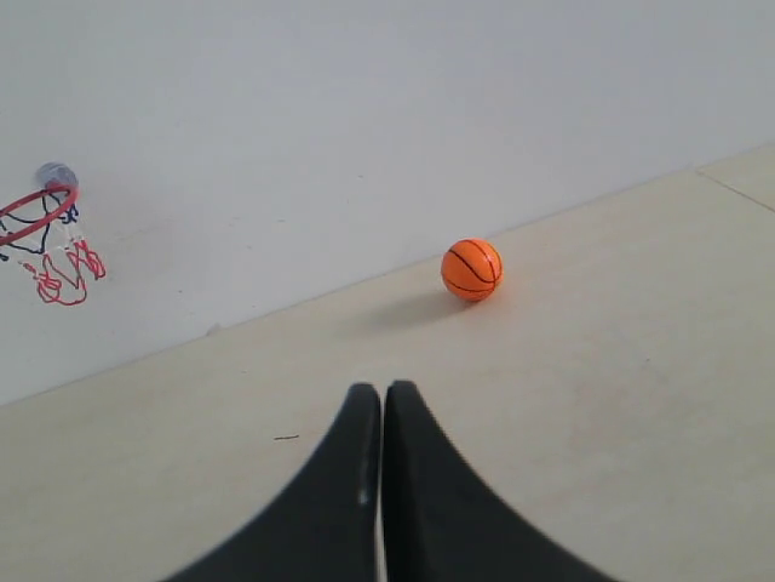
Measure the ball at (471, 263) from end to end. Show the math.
True size ≈ 6.0 cm
Edge pixels: (471, 239), (471, 301)
Apparent size = 301 - 239 = 62 px
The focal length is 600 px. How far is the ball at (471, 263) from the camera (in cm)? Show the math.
Distance = focal length · true size / apparent size = 600 · 6.0 / 62 = 58.1 cm
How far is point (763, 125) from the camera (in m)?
0.68
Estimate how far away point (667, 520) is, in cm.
32.6
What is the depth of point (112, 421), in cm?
63.0
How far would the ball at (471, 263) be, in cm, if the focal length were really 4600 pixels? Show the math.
Distance = focal length · true size / apparent size = 4600 · 6.0 / 62 = 445.2 cm
